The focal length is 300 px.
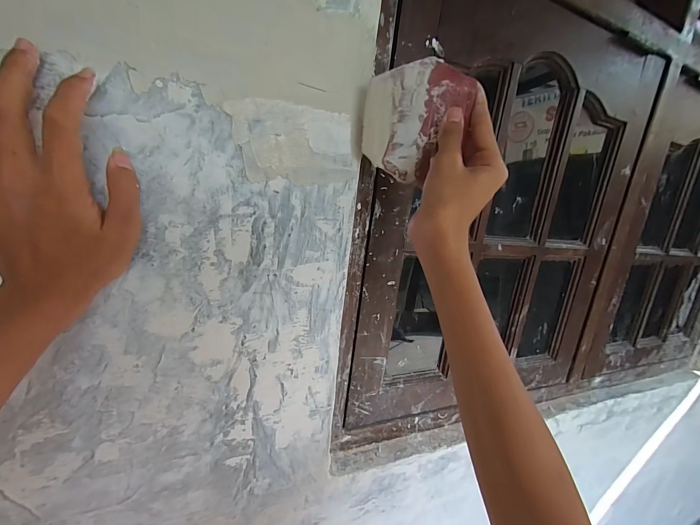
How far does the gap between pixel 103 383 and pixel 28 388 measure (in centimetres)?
4.9

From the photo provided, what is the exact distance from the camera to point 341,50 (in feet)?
0.90

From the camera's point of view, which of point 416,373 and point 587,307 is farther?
point 587,307

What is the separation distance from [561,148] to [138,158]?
539 mm

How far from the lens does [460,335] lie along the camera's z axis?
24.9 centimetres

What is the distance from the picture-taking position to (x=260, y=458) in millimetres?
351

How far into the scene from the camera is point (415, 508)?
48.8 centimetres

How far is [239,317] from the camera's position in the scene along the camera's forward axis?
30.3 cm

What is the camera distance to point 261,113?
0.26m

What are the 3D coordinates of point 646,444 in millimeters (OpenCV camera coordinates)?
(752, 463, 769)

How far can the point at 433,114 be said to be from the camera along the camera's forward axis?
10.77 inches

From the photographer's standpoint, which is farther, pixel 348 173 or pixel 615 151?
pixel 615 151

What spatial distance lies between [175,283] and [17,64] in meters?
0.17

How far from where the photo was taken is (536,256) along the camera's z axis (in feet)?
1.61

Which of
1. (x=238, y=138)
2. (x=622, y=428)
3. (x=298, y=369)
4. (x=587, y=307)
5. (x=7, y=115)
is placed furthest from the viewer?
(x=622, y=428)

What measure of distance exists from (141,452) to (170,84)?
0.34m

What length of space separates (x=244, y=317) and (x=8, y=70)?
233 mm

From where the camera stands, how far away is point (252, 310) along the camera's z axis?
30.7cm

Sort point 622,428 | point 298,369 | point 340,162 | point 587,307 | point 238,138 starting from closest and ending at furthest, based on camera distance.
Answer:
point 238,138 → point 340,162 → point 298,369 → point 587,307 → point 622,428

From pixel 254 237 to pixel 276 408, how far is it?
7.85 inches

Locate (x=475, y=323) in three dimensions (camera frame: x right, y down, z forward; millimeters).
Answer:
(100, 48, 240)

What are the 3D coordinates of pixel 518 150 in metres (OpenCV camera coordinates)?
(0.270, -0.180, 0.487)

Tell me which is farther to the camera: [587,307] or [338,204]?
[587,307]
